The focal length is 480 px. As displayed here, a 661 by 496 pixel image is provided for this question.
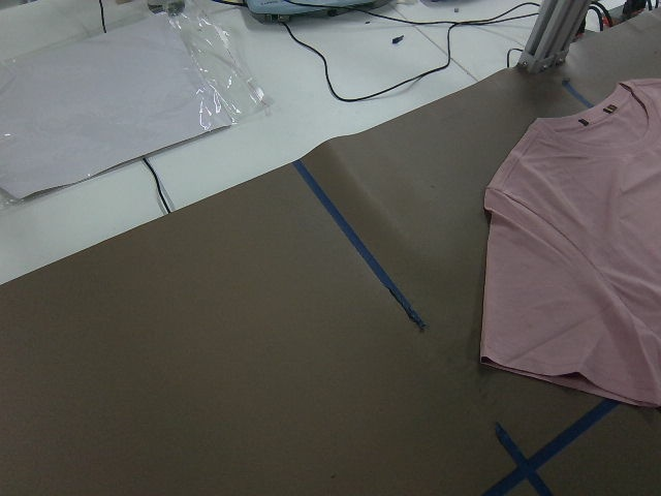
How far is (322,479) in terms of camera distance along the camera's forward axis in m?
0.397

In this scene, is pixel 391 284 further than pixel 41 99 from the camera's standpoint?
No

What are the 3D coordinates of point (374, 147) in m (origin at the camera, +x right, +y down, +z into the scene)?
(0.054, -0.129, 0.596)

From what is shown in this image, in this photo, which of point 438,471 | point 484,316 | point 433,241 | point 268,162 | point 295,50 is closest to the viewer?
point 438,471

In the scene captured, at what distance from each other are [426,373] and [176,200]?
422 millimetres

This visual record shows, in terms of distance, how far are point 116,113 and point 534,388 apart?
2.289 feet

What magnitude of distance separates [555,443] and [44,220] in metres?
0.659

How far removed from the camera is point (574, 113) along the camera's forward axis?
643 mm

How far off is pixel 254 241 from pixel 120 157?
32.1 cm

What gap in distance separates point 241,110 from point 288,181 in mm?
273

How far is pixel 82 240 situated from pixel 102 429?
0.306 m

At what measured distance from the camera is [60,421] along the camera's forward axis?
41.4cm

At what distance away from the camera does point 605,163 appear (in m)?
0.595

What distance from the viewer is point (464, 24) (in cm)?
92.4

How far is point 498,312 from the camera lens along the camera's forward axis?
18.95 inches

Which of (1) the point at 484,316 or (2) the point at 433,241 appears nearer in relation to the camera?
(1) the point at 484,316

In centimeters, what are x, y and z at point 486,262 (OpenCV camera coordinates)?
(16.6, 1.3, 51.2)

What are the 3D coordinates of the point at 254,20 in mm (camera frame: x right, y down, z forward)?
(-144, -433, 902)

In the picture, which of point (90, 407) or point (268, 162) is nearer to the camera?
point (90, 407)

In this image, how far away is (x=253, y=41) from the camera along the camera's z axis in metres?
0.868

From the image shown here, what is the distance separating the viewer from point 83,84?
0.778 meters

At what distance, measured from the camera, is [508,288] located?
49.6cm

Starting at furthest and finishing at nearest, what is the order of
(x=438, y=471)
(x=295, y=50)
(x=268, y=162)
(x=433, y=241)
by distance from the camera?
(x=295, y=50)
(x=268, y=162)
(x=433, y=241)
(x=438, y=471)
